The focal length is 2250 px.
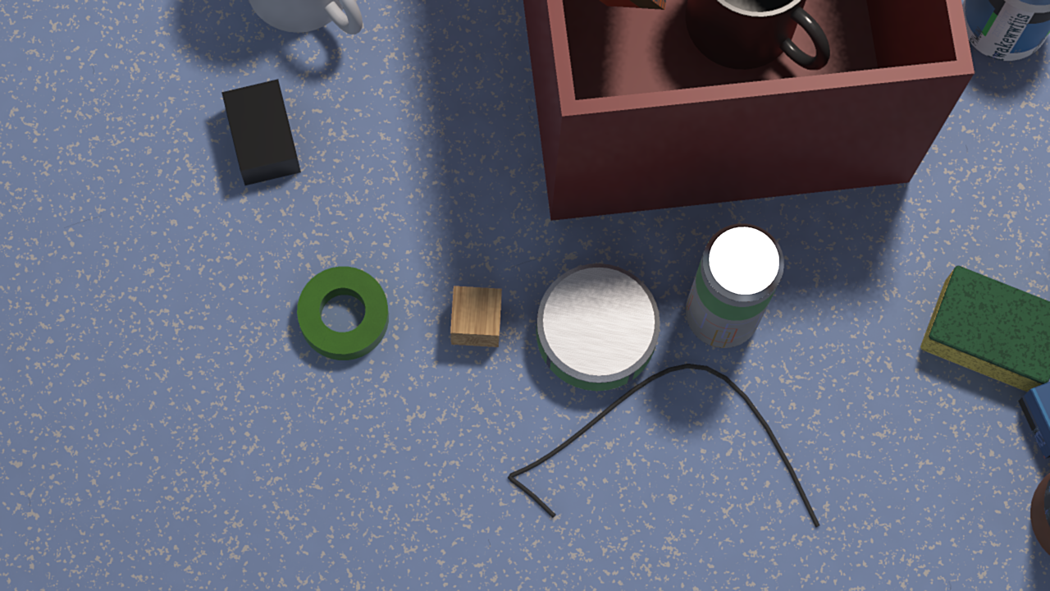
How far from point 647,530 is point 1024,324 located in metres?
0.297

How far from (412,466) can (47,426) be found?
255 millimetres

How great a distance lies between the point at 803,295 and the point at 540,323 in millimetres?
193

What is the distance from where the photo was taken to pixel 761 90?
1.403 meters

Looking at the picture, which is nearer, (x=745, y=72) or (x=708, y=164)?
(x=708, y=164)

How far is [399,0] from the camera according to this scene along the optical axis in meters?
1.650

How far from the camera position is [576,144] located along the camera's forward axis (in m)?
1.451

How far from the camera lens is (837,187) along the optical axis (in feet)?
5.290

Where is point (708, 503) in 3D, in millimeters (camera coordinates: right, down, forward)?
(127, 144, 1557)

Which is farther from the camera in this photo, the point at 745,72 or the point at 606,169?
the point at 745,72

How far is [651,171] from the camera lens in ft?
5.007

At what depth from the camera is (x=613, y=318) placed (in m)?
1.554

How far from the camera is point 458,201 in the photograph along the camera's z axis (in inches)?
63.41

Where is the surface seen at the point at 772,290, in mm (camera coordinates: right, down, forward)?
(161, -3, 1463)

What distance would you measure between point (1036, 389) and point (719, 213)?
0.833 ft

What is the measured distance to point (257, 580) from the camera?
153.7cm

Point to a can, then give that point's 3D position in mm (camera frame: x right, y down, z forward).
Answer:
(597, 327), at (50, 22, 1552)
